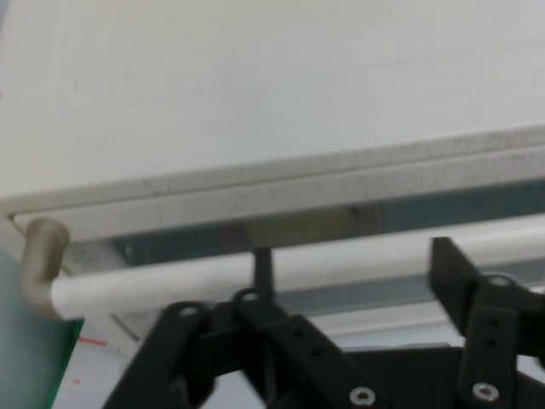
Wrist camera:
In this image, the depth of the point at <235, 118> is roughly 275 millimeters.
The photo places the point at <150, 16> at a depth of 324 millimeters.
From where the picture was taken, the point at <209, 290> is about 251 millimeters away.
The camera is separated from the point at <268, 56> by 296 millimeters.
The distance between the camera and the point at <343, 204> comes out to 291 millimeters.
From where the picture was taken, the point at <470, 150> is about 266 millimeters away.
